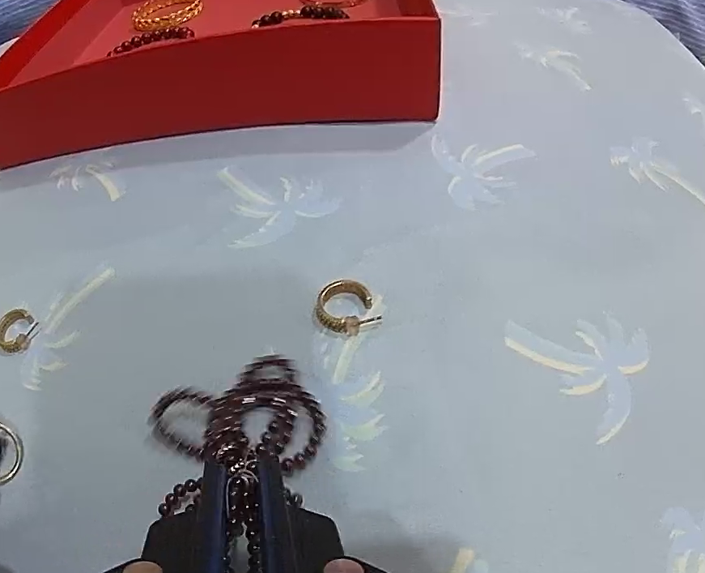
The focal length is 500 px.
**camera to the surface at (286,440) distance pls
Round it.**
The depth is 13 cm.

**Is the surface at (432,506) less than 19 cm away from where the picture was taken? Answer yes or no.**
yes

**Judging by depth only, is the surface at (236,237) nearer to the viewer than the surface at (346,425)? Answer yes or no.**
no

**Judging from the image, how far is the surface at (60,455) from the surface at (28,333)? Round it.**
Roughly 5 cm in a straight line.

**I need to know which of the surface at (628,327) and the surface at (60,455) is farther from the camera.**
The surface at (628,327), by depth.

**what depth is the surface at (28,333) at
Round it.**
I'd estimate 16 cm.

